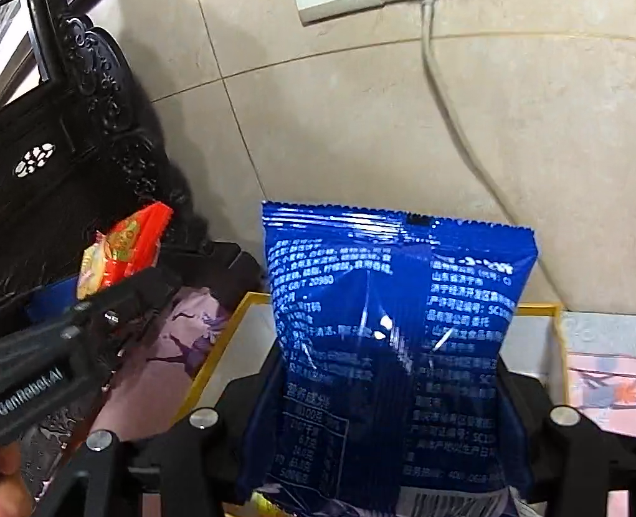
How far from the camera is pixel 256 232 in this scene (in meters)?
0.575

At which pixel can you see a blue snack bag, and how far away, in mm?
(390, 356), 93 mm

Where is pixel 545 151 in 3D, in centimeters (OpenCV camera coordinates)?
(20.9, -10.1, 30.1)

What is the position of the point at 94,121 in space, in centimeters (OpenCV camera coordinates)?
(-32.3, -18.3, 44.8)

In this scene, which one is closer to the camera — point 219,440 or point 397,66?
point 219,440

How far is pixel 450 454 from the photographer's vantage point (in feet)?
0.279

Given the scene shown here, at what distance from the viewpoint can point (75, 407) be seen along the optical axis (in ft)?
1.395

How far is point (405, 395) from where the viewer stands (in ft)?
0.297

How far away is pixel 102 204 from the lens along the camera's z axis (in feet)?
1.664

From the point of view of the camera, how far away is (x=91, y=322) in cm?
12.5

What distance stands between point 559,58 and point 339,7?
201mm

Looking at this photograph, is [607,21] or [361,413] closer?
[361,413]

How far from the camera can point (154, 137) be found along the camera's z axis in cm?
42.9

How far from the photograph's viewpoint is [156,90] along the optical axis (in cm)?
47.7

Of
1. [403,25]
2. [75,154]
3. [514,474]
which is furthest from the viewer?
[75,154]

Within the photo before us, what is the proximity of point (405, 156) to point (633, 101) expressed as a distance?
236 mm

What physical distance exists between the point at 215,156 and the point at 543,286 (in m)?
0.461

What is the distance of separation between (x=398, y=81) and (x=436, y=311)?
11.79 inches
